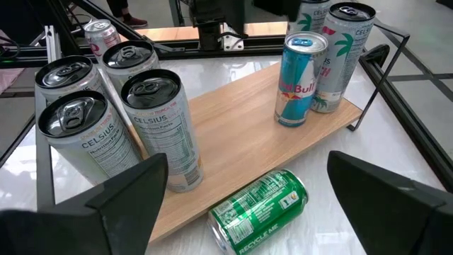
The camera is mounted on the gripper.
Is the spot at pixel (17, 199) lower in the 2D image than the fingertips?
Yes.

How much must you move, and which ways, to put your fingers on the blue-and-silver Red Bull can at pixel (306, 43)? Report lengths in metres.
Right: 0.090 m, up: 0.054 m, forward: 0.201 m.

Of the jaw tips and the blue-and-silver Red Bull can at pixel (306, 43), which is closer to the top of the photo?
The blue-and-silver Red Bull can at pixel (306, 43).

